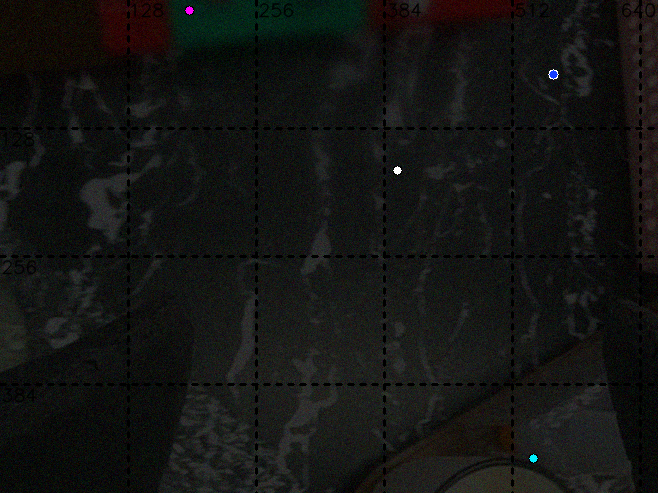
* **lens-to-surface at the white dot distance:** 45.4cm
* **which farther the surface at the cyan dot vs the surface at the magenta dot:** The surface at the magenta dot
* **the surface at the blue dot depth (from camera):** 50.2cm
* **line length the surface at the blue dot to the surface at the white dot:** 15.3cm
